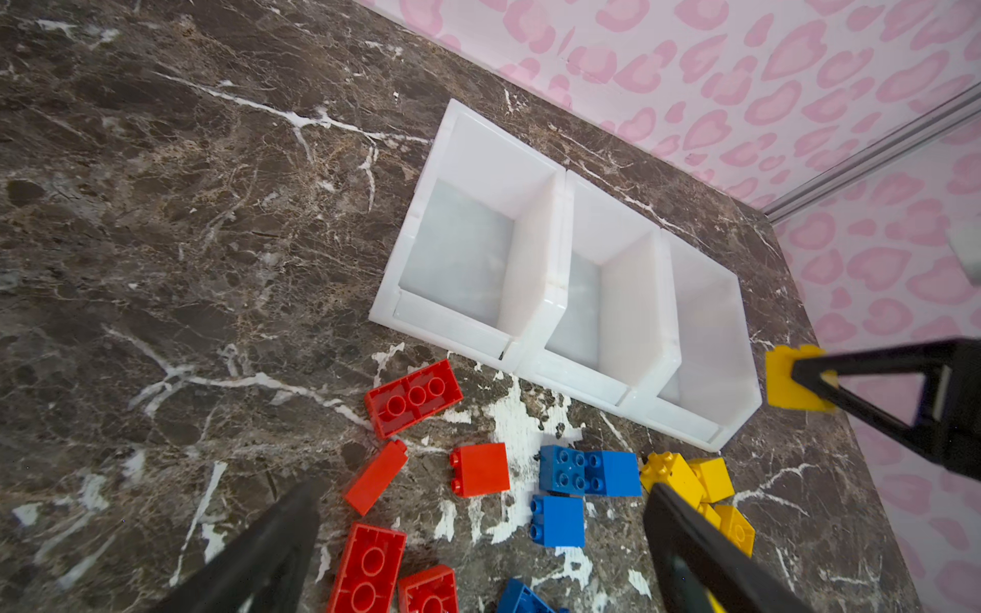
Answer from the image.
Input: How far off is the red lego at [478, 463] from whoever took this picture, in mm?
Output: 255
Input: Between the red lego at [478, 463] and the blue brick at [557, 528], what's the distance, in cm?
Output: 7.9
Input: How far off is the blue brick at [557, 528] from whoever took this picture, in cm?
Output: 26.3
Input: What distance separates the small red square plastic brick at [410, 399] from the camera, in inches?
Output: 9.5
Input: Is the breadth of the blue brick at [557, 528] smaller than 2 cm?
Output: No.
